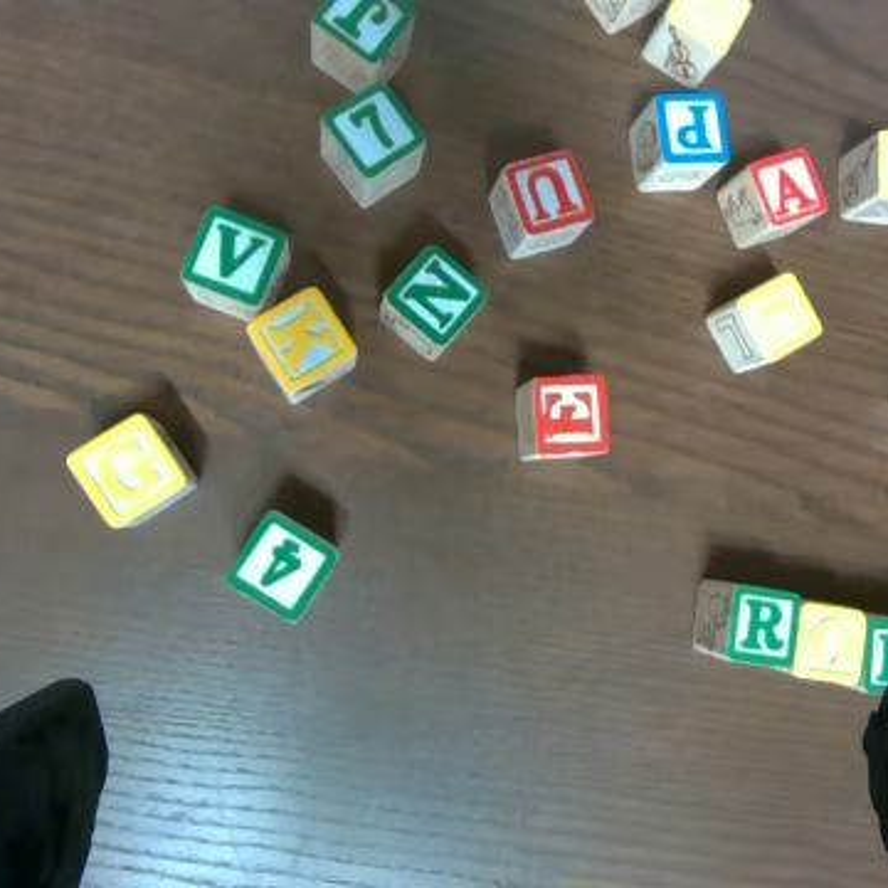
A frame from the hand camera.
Prompt: the red-lettered wooden cube at x=541, y=205, width
1: 1.9 cm 2: 4.0 cm 3: 8.5 cm
Response: 2

Prompt: the yellow cube at x=131, y=469 how wide
Response: 3.3 cm.

Prompt: How far into the scene is the yellow-faced wooden cube at x=832, y=630, counting from the camera?
1: 22.5 cm 2: 46.3 cm 3: 32.3 cm
Response: 3

Prompt: What's the distance to the yellow cube at x=131, y=469 from the camera position?
1: 49.7 cm 2: 27.7 cm
Response: 2

